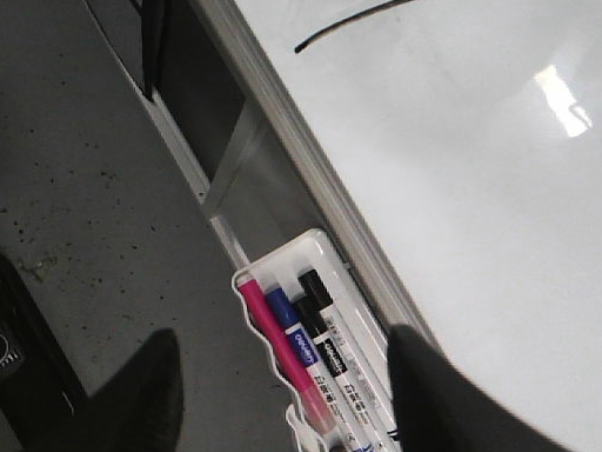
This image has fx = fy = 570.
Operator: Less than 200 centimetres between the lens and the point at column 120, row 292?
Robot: yes
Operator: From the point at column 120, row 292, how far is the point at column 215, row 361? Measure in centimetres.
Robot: 22.4 centimetres
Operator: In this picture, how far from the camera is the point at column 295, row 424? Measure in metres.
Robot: 0.456 metres
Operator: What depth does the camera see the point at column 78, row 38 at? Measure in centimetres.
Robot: 119.3 centimetres
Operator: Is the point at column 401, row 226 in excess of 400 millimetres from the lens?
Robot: no
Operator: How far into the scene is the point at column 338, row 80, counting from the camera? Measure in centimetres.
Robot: 29.8 centimetres
